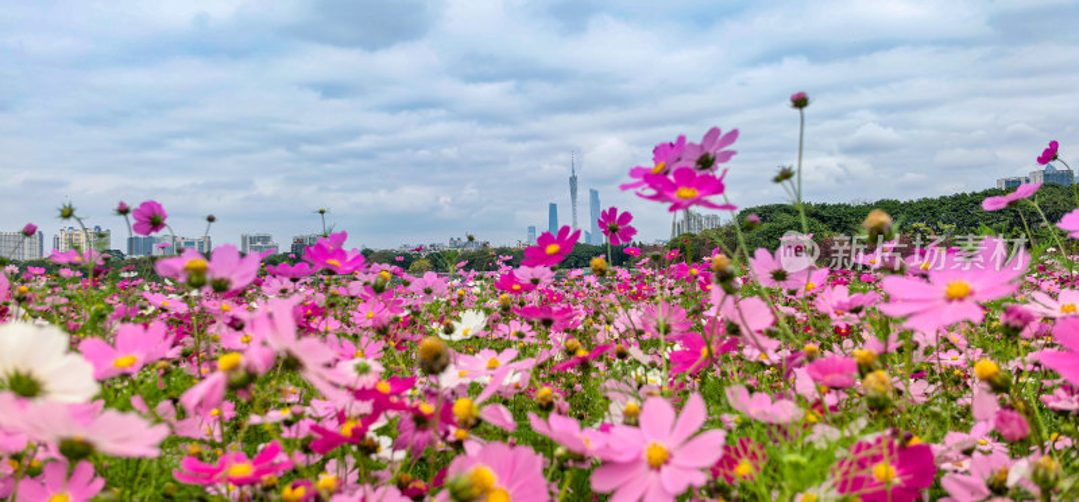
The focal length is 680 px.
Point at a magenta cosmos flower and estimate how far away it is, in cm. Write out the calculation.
Position in the image: (954, 289)
Opposite edges: (884, 313), (1029, 261)
Size in pixels = √((1029 − 884)² + (313 − 261)²) = 154 px
True size ≈ 7.3 cm
Depth = focal length × true size ÷ size in pixels = 680 × 7.3 ÷ 154 = 32.2 cm
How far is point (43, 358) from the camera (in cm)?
25.9
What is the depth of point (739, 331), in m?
0.414
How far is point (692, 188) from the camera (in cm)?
37.0
